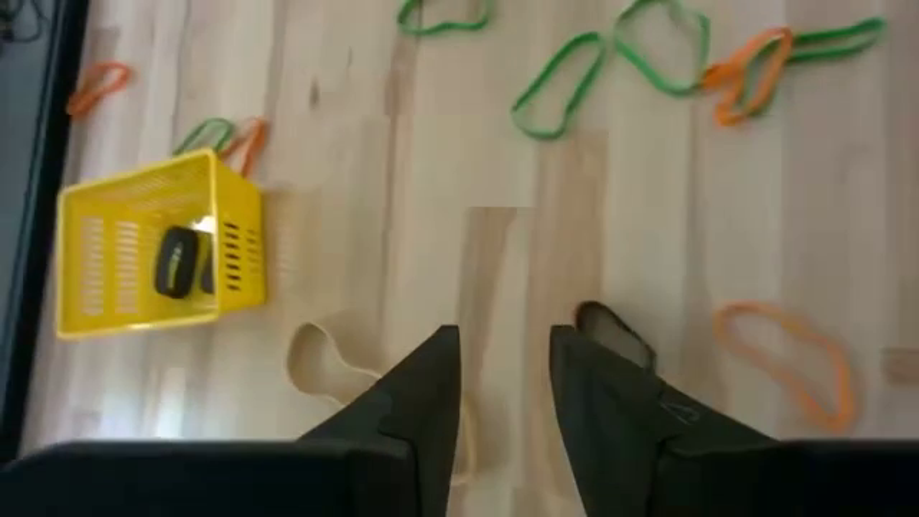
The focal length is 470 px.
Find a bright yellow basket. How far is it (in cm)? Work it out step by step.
Position in the image: (187, 193)
Endpoints: (58, 253), (262, 229)
Size in pixels = √((262 − 58)² + (253 − 229)²) = 205 px
Physical size ≈ 15.3 cm
Depth = focal length × physical size ÷ size in pixels = 470 × 15.3 ÷ 205 = 35.1 cm
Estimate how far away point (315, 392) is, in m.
0.313
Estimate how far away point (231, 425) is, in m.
0.345
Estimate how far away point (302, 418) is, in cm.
32.7
